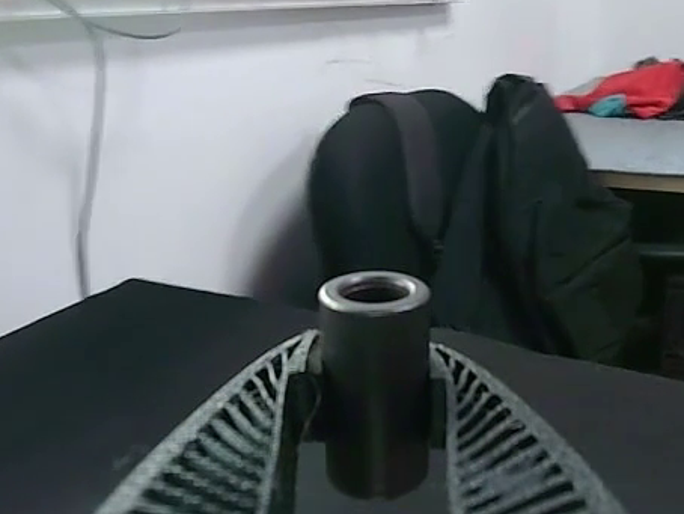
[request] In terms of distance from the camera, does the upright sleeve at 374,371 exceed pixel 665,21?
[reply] no
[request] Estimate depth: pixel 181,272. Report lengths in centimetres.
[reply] 72.9
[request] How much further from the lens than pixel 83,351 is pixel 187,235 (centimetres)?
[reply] 19.8
